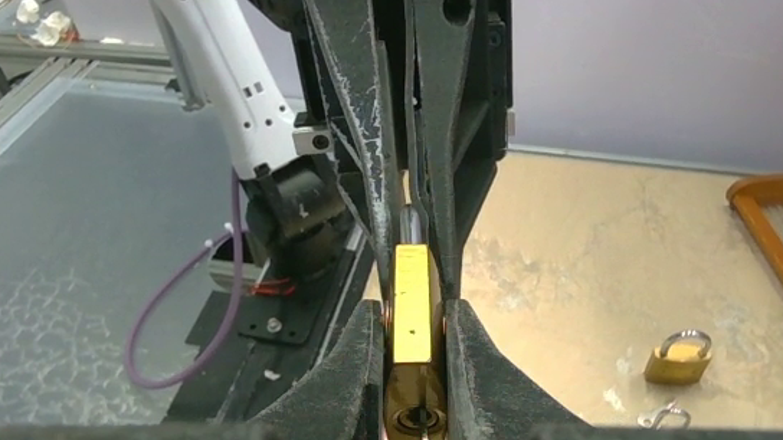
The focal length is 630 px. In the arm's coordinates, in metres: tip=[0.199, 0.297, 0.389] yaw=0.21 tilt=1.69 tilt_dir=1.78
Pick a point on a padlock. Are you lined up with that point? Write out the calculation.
Padlock: at (413, 308)
Where the gripper would land if lowered straight down: (418, 309)
Offset right in the picture ≈ 0.001 m
Offset up in the picture ≈ -0.019 m
Picture right, in the arm's axes = (cos(yaw), sin(yaw)) = (cos(0.21), sin(0.21)) = (0.978, 0.208)
Picture up, in the arm's axes = (-sin(yaw), cos(yaw)) = (-0.208, 0.978)
Move = offset right · picture right + offset up · picture up = 0.001 · (0.978, 0.208) + (-0.019) · (-0.208, 0.978) = (0.005, -0.018) m
Target = tip + move = (0.199, 0.297) + (0.005, -0.018) = (0.204, 0.279) m
Length of the move = √(0.005² + (-0.018)²) = 0.019 m
Lined up (within 0.02 m)? 0.019 < 0.02, so yes
